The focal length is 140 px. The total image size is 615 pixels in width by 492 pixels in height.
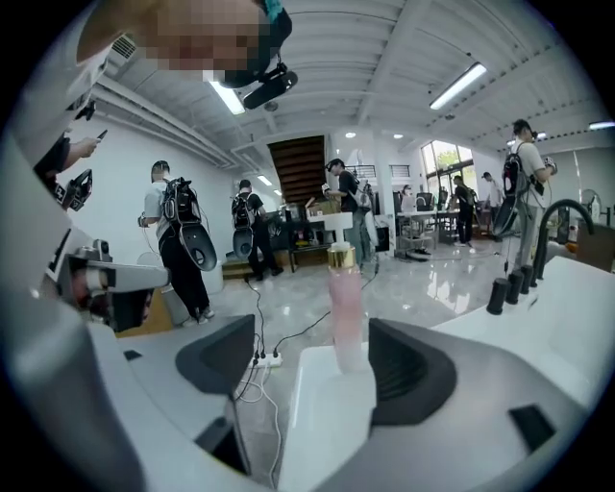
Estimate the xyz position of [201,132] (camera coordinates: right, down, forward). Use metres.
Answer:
(-2.014, -2.121, 1.894)

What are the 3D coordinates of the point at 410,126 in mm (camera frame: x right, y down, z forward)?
(2322, -2771, 2367)

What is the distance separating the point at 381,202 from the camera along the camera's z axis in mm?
2750

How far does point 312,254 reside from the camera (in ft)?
9.654

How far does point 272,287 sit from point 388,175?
2985 mm

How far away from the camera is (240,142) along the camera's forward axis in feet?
8.184

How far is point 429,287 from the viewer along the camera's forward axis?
135.3cm

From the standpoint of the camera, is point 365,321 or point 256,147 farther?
point 256,147

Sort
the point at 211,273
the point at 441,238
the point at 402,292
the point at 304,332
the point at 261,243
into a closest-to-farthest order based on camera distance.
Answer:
the point at 304,332 → the point at 402,292 → the point at 211,273 → the point at 261,243 → the point at 441,238

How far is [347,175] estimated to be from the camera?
159.7 cm

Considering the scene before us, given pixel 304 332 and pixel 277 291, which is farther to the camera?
pixel 277 291

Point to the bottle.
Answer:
[345, 308]

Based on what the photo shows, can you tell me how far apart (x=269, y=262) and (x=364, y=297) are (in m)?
1.635

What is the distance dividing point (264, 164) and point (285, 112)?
1904 mm

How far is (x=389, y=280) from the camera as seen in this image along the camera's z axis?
1737 millimetres

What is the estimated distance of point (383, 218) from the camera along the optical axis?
232.0 cm

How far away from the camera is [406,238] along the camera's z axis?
2.760 metres

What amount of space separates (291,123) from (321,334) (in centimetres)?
338.8
